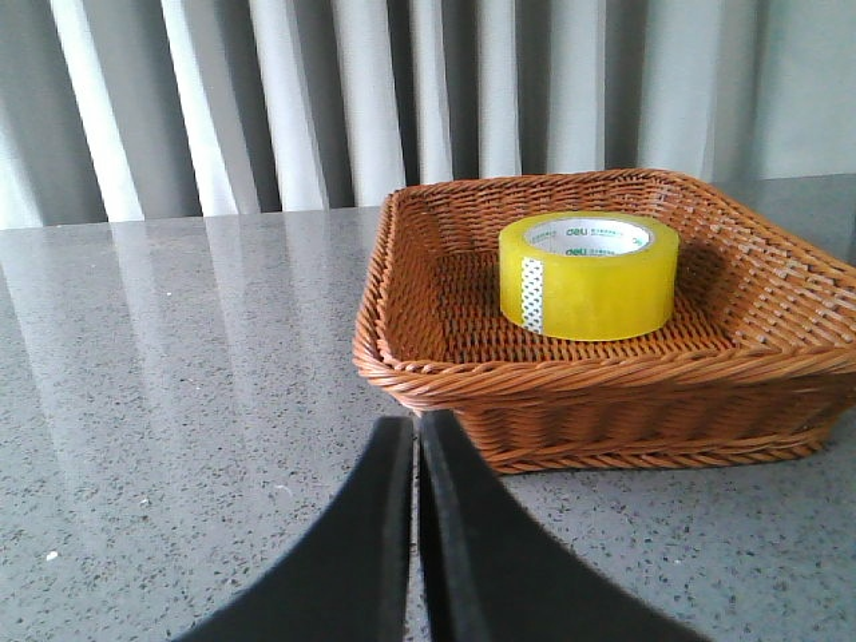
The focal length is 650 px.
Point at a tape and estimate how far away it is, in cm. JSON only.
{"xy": [583, 274], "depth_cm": 38.2}
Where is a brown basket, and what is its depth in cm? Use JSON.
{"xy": [744, 380], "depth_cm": 26.3}
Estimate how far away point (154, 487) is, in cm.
32.4
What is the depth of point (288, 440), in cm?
35.1
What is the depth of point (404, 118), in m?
0.756
